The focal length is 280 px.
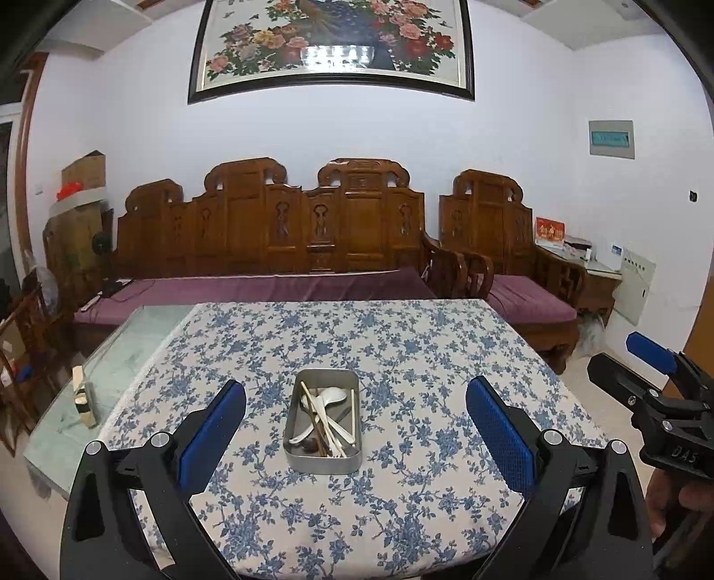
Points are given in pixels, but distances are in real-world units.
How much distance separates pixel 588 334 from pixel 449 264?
128.0 centimetres

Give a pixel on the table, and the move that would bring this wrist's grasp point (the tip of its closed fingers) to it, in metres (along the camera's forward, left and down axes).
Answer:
(147, 333), offset (0.569, 0.679, 0.061)

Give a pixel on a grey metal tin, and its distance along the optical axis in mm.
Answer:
(323,422), 453 mm

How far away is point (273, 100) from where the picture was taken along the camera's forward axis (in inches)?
48.86

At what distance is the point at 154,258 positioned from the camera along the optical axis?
4.749 feet

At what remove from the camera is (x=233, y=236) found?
1473mm

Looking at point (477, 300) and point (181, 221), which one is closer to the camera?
point (477, 300)

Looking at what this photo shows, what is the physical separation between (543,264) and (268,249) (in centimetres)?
170.9

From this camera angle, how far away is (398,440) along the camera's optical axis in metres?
0.441

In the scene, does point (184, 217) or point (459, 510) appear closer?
point (459, 510)

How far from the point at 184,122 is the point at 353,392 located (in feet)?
6.112

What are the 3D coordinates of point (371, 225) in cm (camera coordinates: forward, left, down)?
(151.9, -8.6, -44.5)

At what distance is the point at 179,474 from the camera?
55 mm

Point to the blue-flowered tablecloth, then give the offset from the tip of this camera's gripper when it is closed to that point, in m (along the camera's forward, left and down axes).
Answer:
(401, 357), offset (0.534, -0.113, 0.099)

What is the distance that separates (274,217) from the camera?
1.472 meters

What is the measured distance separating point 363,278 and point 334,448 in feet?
3.614

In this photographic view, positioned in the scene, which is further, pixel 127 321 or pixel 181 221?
pixel 181 221

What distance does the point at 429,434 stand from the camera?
452 mm

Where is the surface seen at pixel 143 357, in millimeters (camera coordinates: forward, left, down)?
(595, 601, 151)

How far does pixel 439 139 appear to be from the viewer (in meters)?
1.393
